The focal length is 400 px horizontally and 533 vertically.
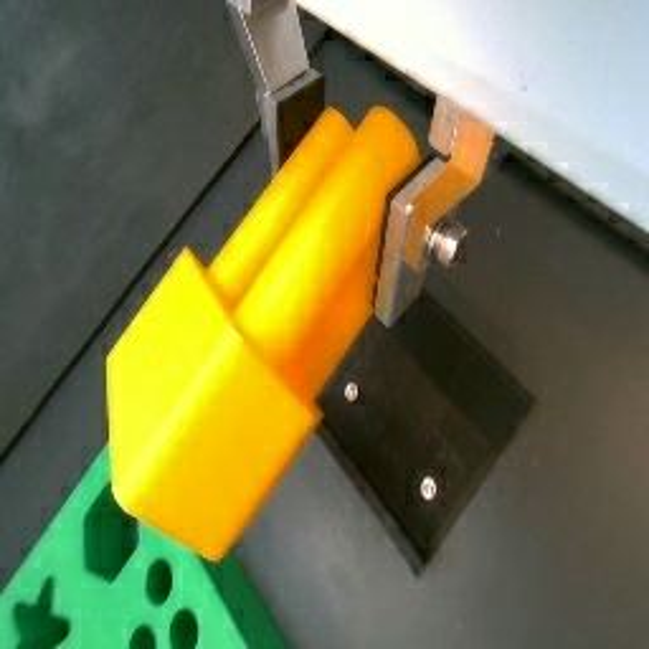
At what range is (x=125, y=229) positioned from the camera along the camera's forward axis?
39.2 cm

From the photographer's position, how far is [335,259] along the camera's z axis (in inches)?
4.75

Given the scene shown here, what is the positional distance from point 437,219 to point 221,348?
6.7cm

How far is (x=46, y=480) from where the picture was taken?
1.244 ft

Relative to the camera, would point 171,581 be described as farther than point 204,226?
No

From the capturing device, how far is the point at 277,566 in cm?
29.7

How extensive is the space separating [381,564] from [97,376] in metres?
0.30

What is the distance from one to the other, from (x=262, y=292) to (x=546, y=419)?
0.788 ft

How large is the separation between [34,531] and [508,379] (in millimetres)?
421

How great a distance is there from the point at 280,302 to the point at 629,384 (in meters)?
0.27

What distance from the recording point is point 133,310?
1.326ft

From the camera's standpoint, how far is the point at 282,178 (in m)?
0.14

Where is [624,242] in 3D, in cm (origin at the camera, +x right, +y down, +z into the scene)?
(22.3, -4.6, 28.5)

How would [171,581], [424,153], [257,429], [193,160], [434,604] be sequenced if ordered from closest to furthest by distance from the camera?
[257,429] → [434,604] → [171,581] → [424,153] → [193,160]

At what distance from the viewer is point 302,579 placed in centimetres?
28.9

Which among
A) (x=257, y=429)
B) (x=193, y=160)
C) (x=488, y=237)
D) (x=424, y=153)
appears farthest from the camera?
(x=193, y=160)

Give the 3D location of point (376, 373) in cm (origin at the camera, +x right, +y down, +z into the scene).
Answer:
(4.6, 2.7, 30.6)

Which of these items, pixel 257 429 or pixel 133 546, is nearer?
pixel 257 429

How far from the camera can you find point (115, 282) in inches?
15.69

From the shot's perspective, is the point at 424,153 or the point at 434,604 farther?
the point at 424,153

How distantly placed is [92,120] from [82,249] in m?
0.09

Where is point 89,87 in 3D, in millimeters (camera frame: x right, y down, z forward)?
(-208, -165, 360)

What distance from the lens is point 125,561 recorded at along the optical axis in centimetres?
32.0
